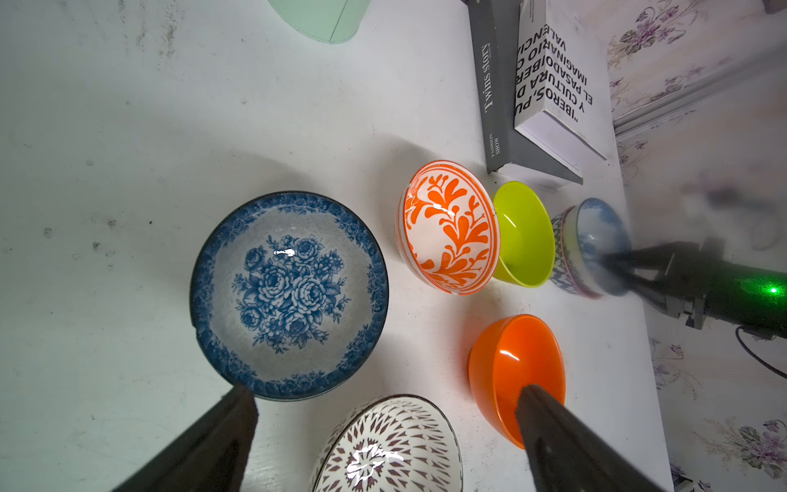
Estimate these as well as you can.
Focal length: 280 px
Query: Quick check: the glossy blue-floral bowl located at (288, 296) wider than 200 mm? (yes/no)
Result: no
